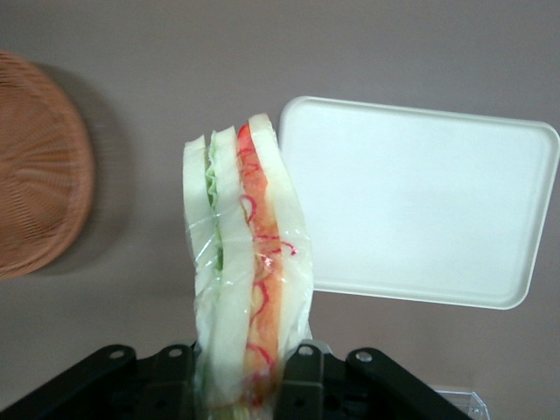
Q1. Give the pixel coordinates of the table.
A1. (376, 354)

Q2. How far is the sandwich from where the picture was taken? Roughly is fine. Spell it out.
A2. Five inches.

